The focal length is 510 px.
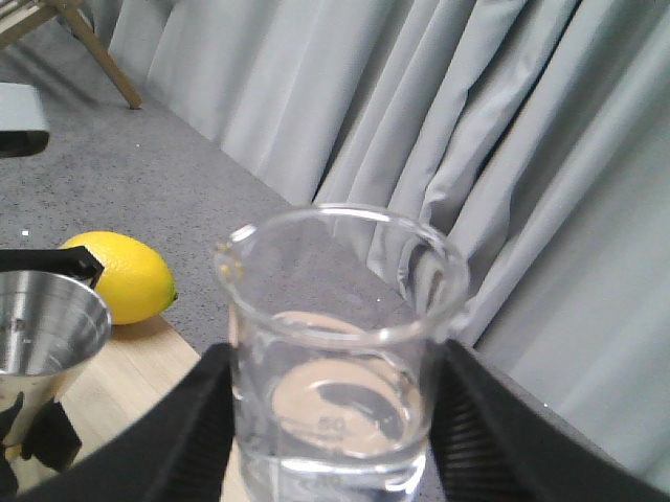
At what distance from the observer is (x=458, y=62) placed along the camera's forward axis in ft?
1.838

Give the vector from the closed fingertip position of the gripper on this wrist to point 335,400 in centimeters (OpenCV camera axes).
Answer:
(-0.1, -0.1, -1.7)

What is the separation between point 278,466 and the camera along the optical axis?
10.6 centimetres

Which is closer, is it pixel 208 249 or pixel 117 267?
pixel 117 267

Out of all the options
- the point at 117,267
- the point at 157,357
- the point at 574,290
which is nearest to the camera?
the point at 117,267

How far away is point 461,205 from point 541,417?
530 mm

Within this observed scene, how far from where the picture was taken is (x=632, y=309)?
53.4 centimetres

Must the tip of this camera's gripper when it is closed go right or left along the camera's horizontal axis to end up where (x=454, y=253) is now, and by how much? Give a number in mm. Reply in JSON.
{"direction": "right", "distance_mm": 24}

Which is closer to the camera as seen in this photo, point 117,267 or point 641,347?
point 117,267

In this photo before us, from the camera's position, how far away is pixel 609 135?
0.496 m

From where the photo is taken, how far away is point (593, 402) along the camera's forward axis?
0.559m

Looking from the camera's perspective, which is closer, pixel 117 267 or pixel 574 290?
pixel 117 267

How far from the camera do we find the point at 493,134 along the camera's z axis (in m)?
0.550

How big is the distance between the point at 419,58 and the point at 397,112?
6.4cm

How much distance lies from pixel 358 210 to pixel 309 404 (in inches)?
1.85

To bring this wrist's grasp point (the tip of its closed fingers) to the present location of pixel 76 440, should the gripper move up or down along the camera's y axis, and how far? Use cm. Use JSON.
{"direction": "down", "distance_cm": 4.4}

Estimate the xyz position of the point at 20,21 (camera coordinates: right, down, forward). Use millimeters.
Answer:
(-364, -250, 589)

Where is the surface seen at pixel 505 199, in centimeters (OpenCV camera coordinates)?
(17.9, -4.4, 55.3)

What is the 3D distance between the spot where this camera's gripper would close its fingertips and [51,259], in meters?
0.190

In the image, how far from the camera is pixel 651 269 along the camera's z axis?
522mm

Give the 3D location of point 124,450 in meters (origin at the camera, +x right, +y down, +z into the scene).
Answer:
(-0.030, 0.030, 0.073)

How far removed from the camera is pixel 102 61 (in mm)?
692

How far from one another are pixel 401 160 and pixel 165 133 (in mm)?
356

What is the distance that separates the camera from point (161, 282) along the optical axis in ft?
1.216

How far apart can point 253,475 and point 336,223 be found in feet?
0.195

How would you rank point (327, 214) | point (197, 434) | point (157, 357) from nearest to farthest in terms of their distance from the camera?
point (197, 434)
point (327, 214)
point (157, 357)

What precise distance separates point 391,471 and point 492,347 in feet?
1.831
